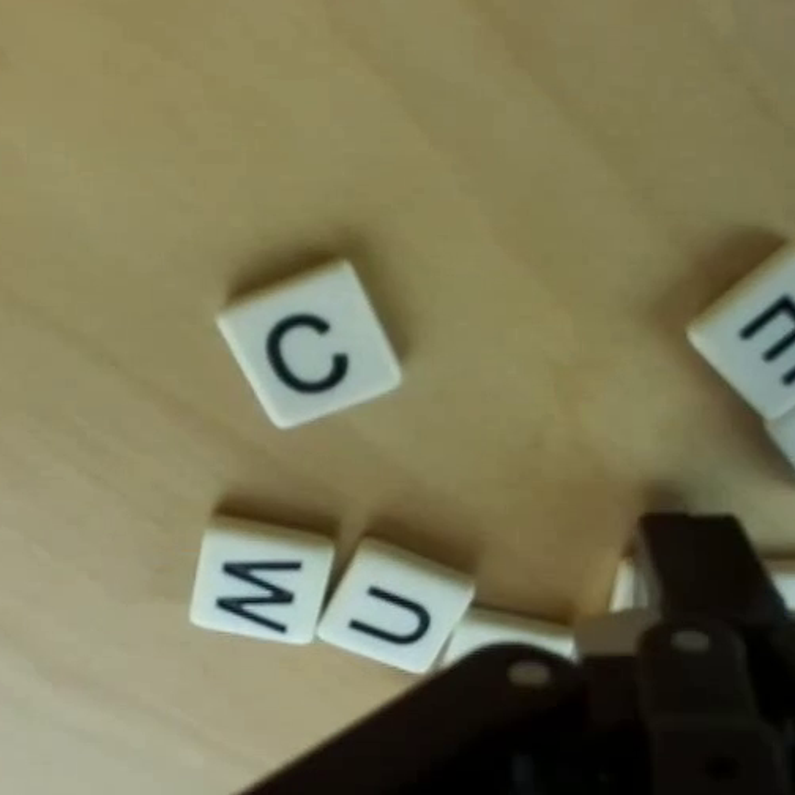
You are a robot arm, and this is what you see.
Where along the depth axis is the small white tile at 302,328, counting from the camera?
That's 15 cm.
Measured side to side, is the small white tile at 302,328 larger than 4.4 cm?
nope
